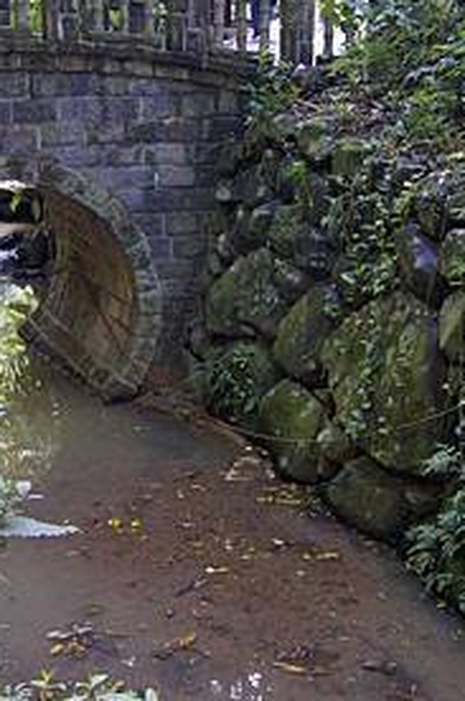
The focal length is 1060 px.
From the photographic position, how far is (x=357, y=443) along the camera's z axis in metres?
7.07

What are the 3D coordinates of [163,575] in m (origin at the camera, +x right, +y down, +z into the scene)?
(-0.42, 1.40, 6.53)

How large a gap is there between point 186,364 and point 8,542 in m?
3.19

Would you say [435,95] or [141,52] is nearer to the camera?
[435,95]

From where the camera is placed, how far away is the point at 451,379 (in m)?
6.39

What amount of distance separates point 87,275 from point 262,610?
6.08m

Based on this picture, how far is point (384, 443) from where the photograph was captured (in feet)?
22.1

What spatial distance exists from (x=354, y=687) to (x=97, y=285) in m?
6.57

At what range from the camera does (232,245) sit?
939cm

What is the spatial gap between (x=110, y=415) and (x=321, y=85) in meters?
3.48

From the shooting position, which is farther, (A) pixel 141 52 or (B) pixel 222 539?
(A) pixel 141 52

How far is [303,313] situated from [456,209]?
1977mm

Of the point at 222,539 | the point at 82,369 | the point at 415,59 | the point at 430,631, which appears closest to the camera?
the point at 430,631

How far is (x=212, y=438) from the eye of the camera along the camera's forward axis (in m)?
8.82

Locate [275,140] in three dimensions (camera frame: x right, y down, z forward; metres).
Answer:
(0.37, -1.77, 9.00)

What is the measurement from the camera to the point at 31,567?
6.70 m

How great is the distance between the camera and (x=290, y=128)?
8.77 m

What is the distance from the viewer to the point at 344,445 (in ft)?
23.7

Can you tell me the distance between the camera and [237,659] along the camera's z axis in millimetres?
5627

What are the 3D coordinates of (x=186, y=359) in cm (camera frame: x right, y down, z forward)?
(-42, 9, 984)

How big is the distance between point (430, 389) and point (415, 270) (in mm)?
810

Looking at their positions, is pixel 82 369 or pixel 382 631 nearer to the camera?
pixel 382 631

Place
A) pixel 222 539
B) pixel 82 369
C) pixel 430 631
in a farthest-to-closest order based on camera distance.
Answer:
1. pixel 82 369
2. pixel 222 539
3. pixel 430 631
